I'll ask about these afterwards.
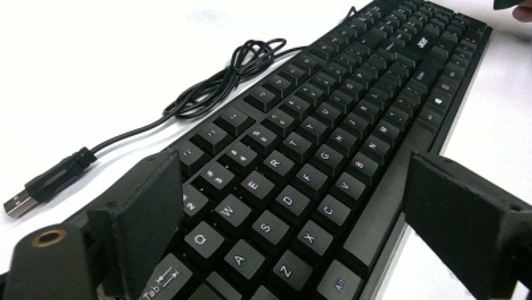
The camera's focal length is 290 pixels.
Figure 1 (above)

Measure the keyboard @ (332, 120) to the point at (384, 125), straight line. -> 0.036 metres.
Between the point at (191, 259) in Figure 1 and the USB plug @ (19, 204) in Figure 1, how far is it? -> 0.096 metres.
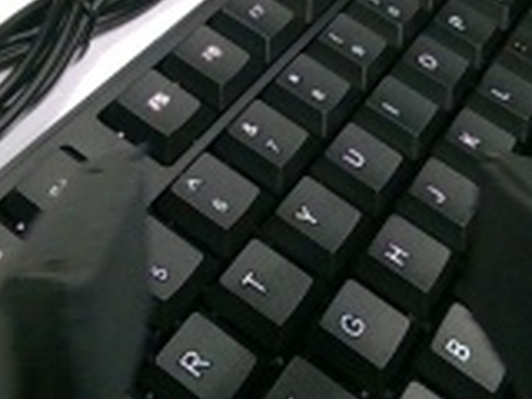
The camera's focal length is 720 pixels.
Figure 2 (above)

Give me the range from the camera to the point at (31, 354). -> 0.070 metres.
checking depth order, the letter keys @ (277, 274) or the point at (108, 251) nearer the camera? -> The point at (108, 251).
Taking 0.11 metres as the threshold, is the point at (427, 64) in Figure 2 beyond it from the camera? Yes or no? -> Yes.
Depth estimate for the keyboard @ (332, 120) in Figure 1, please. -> 0.187 metres.
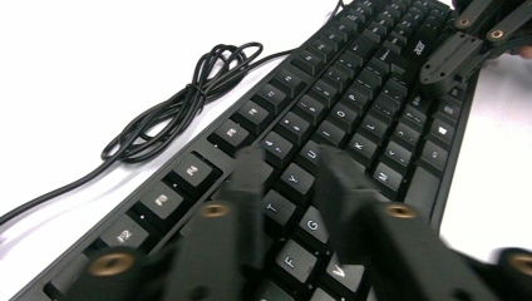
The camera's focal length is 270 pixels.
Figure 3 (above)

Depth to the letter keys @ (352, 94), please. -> 0.177 metres.
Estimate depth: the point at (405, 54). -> 0.223 metres.
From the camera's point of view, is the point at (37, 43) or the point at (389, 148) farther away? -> The point at (37, 43).
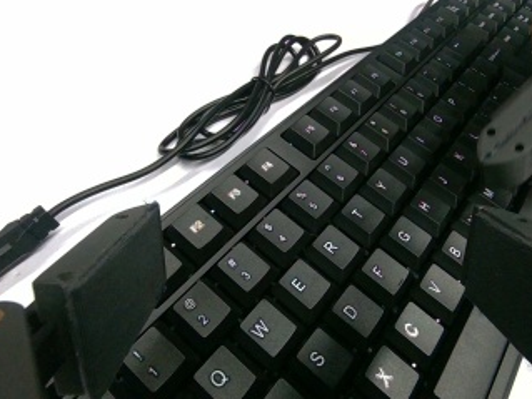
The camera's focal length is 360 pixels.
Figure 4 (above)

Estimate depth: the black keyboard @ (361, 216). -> 0.139 metres.
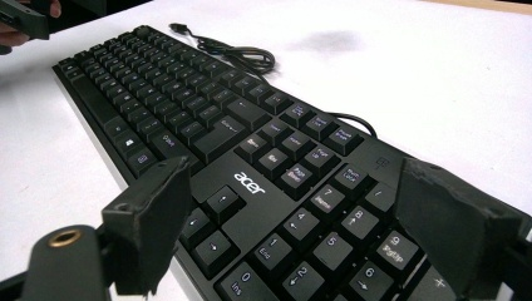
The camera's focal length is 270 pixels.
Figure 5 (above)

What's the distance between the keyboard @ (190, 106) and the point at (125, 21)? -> 0.350 metres.
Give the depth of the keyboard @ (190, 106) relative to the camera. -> 0.214 metres.
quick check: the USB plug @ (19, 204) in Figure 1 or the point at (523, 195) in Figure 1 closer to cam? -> The USB plug @ (19, 204) in Figure 1.
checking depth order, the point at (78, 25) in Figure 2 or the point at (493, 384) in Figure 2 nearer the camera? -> The point at (493, 384) in Figure 2.
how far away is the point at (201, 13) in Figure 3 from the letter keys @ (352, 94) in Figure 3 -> 0.154 metres.
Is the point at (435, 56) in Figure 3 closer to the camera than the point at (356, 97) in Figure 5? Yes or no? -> Yes.
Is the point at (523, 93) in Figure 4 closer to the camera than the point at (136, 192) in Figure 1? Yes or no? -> No.
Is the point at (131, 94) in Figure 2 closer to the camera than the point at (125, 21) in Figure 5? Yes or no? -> Yes.
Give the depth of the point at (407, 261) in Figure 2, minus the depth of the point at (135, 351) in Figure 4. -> 0.040 metres.
